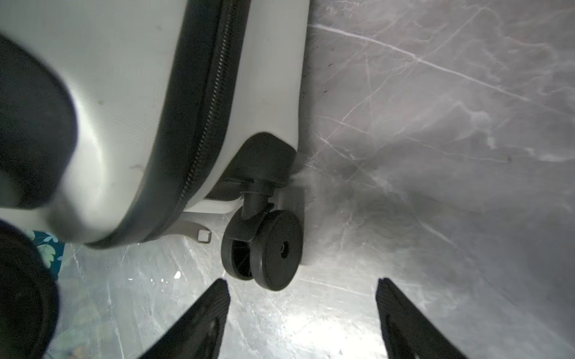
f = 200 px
Operator: Report the depth value at the spot at column 412, row 284.
A: 140mm
B: 263mm
Robot: A
Operator: What's the depth of the spot at column 74, row 340 in this frame?
A: 381mm
B: 543mm
C: 772mm
D: 268mm
Robot: A
Operator: I need to know if the spot at column 358, row 292 is closer than 60mm to the camera.
A: No
B: Yes
Robot: A
